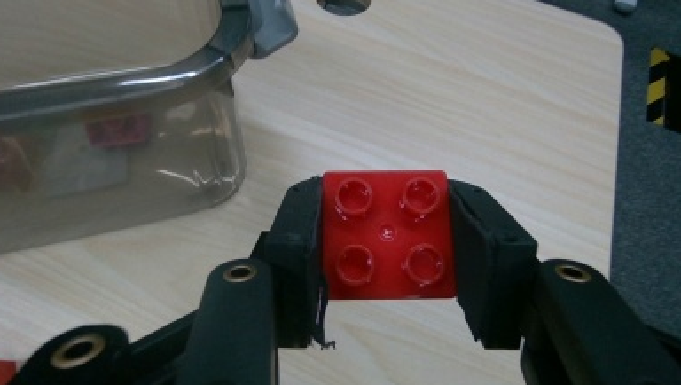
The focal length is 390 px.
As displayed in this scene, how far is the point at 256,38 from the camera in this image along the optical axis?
0.15m

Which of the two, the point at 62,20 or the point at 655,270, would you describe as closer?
the point at 62,20

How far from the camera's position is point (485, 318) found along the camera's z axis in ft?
0.24

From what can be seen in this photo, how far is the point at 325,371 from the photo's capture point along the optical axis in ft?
0.68

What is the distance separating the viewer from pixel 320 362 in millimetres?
209

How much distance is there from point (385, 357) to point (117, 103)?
0.18 metres

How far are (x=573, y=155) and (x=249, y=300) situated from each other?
29.2 centimetres

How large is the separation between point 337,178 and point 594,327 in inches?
2.39

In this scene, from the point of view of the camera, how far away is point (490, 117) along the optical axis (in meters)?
0.29

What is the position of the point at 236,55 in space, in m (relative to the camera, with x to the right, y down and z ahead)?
(-0.036, -0.047, 0.132)

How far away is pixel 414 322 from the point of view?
221mm

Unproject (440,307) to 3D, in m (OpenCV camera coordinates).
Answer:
(0.059, 0.067, 0.225)

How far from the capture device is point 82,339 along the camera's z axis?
0.06 meters

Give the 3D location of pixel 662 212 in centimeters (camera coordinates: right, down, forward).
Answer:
(87.5, 5.3, 101.8)

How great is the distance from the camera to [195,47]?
28.0 centimetres

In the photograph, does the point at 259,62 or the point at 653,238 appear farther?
the point at 653,238

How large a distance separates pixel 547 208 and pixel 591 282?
218mm

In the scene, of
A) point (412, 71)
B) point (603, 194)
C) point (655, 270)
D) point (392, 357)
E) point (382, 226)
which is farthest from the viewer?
point (655, 270)

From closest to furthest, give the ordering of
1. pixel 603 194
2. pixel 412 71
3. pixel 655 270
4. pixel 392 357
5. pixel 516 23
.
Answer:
pixel 392 357
pixel 603 194
pixel 412 71
pixel 516 23
pixel 655 270

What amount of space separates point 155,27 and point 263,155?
118mm

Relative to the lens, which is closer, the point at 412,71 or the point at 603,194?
the point at 603,194

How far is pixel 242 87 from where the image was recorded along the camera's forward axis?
28.9cm

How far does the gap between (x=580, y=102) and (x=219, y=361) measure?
345 mm
